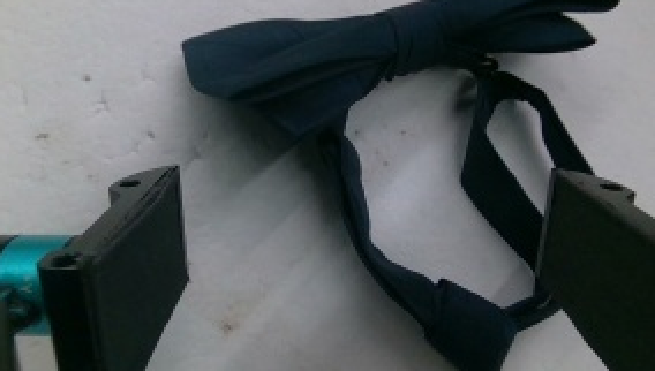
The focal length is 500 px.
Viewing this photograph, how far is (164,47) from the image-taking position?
146 mm

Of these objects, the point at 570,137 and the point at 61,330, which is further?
the point at 570,137

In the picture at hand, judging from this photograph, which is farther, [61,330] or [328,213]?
[328,213]

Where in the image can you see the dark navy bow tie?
(402, 40)

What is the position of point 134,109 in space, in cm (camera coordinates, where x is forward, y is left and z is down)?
(13.9, 5.4, -2.1)

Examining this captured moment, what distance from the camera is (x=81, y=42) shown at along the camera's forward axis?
0.142 m

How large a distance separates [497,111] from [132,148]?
0.359 ft

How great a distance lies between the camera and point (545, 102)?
0.502 ft

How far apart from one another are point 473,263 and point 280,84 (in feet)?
0.238

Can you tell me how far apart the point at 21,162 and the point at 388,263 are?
9.9cm

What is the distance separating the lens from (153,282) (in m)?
0.084

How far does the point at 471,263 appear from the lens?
139 millimetres

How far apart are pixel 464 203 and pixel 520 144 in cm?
2.9

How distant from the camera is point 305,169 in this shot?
0.141 meters

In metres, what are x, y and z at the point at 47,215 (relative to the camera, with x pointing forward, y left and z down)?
(0.125, 0.071, 0.008)

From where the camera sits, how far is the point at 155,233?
0.277ft

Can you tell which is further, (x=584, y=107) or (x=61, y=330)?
(x=584, y=107)

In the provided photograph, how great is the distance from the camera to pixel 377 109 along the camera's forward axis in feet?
0.496
